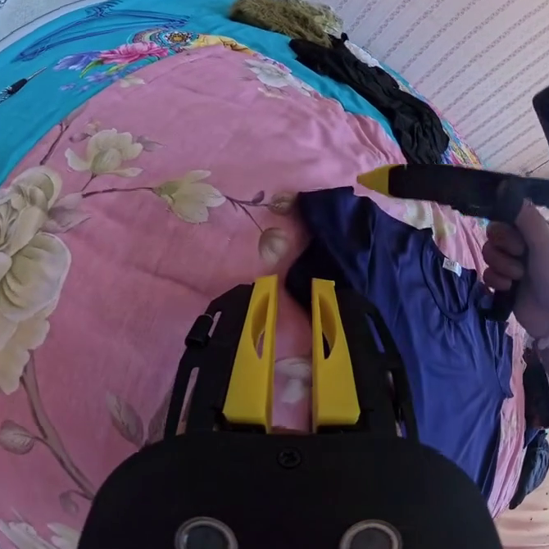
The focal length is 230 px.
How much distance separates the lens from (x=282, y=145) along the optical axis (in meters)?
0.244

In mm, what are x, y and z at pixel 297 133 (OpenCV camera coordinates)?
(25, -178, 261)

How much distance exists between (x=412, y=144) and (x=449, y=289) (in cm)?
37.8

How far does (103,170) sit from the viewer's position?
6.47 inches

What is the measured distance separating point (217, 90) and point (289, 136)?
4.92 inches

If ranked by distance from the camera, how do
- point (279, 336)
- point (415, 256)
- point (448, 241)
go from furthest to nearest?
point (448, 241) > point (415, 256) > point (279, 336)

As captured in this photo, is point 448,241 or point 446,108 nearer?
point 448,241

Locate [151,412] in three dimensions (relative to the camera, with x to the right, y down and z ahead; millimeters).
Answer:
(-81, 87, 123)

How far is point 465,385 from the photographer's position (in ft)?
0.835

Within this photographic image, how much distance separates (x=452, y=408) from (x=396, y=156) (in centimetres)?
44.7

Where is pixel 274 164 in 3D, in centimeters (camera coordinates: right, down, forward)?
(-0.1, -11.7, 23.0)

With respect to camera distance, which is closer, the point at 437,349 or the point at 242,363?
the point at 242,363

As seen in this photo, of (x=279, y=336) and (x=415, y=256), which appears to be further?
(x=415, y=256)

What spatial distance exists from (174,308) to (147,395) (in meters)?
0.062

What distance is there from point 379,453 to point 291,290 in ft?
0.494

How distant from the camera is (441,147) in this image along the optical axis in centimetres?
57.6

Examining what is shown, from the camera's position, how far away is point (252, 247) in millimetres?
193

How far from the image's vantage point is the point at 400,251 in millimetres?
257

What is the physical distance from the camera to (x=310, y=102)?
0.318 meters

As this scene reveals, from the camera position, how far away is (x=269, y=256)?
0.196m

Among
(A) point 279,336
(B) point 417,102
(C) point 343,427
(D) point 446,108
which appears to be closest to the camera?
(C) point 343,427

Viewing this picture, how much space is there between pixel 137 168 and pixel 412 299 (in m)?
0.331

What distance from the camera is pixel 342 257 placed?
20.4 centimetres
